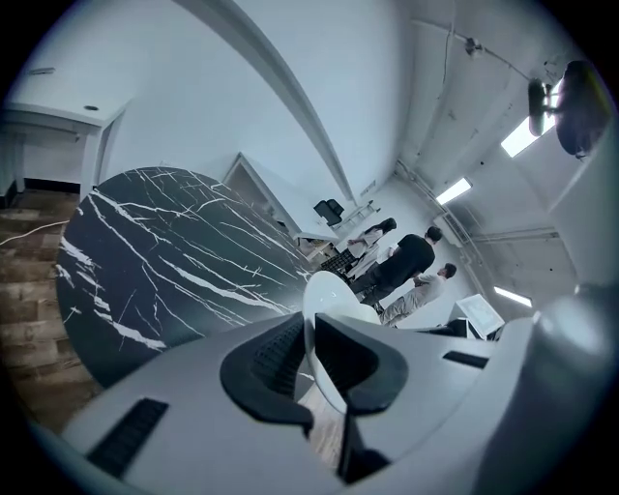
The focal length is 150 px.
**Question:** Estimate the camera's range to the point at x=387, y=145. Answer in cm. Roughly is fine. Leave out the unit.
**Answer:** 235

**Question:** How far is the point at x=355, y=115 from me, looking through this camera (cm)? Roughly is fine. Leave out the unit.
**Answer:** 135

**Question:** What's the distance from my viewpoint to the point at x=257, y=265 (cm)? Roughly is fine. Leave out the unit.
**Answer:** 43

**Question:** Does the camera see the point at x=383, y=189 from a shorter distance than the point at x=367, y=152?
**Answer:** no

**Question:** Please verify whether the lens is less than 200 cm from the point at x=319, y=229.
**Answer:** yes

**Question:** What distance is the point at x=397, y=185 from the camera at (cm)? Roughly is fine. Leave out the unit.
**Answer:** 398

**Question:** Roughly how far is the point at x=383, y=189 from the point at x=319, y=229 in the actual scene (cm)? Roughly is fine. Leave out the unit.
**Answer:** 399

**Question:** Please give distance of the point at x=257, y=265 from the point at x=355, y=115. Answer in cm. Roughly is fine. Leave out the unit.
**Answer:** 199

